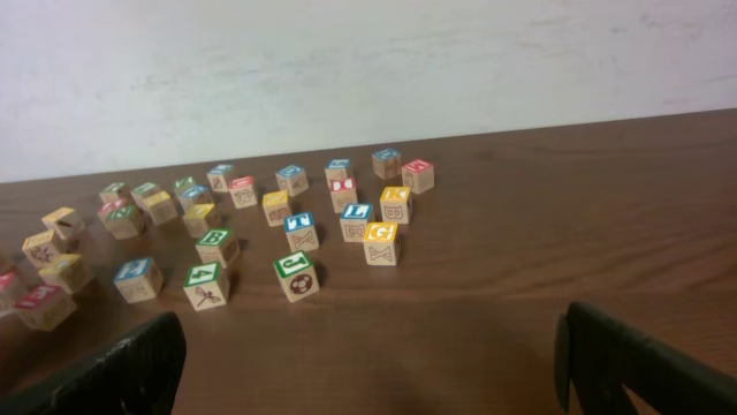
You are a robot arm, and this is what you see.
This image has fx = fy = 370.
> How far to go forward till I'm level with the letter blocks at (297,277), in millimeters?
Approx. 201 mm.
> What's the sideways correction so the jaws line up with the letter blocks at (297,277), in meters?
Left by 0.061 m.
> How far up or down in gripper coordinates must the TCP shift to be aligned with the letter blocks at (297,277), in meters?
Down by 0.122 m.
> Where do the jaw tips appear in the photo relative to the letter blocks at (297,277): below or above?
Below.
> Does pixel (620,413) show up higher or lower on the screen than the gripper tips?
Lower.
